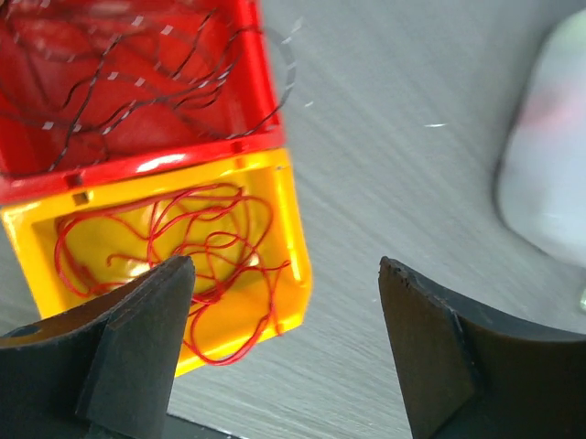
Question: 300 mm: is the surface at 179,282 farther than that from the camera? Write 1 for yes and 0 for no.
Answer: 0

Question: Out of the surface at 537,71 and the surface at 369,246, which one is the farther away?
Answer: The surface at 537,71

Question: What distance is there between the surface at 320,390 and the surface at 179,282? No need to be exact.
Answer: About 281 mm

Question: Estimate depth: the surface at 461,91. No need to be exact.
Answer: About 402 mm

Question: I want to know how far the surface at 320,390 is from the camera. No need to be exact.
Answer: About 359 mm

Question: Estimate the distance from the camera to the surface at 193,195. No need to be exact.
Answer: About 272 mm

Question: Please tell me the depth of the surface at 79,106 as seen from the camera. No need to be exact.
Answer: About 238 mm

